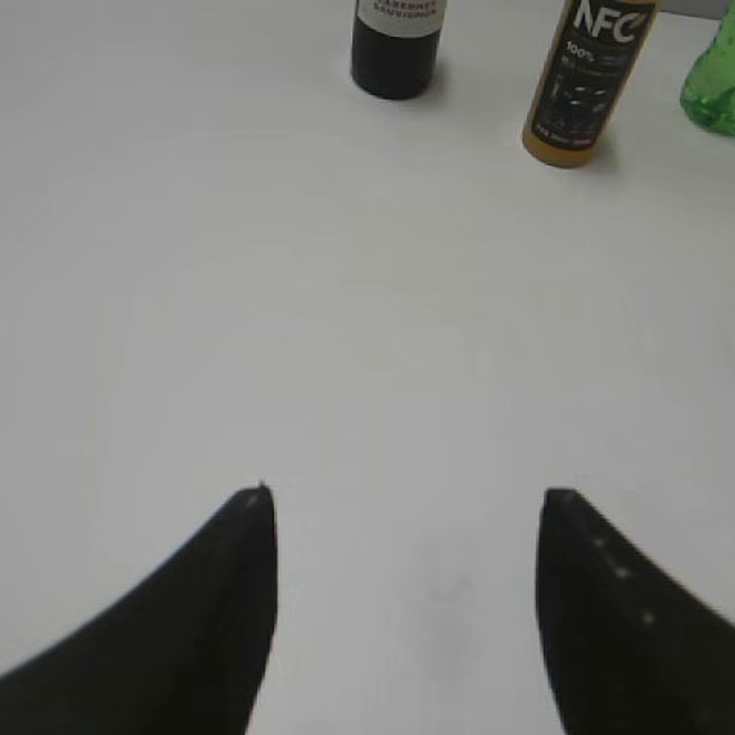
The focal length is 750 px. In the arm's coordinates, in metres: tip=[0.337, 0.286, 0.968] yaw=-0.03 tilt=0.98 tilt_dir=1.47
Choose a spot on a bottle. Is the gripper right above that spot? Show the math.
Bottle: at (599, 37)
Spot straight below the gripper: below the image
Gap right in the image ≈ 0.127 m
Gap up in the image ≈ 0.358 m
Image right, in the arm's axes = (cos(yaw), sin(yaw)) = (cos(-0.03), sin(-0.03)) = (1.000, -0.030)
Image up, in the arm's axes = (-sin(yaw), cos(yaw)) = (0.030, 1.000)
Move = gap right · image right + gap up · image up = 0.127 · (1.000, -0.030) + 0.358 · (0.030, 1.000) = (0.138, 0.354) m
Target = tip + move = (0.337, 0.286) + (0.138, 0.354) = (0.475, 0.640) m
Length of the move = √(0.138² + 0.354²) = 0.380 m
Lined up (within 0.02 m)? 0.380 ≥ 0.02, so no
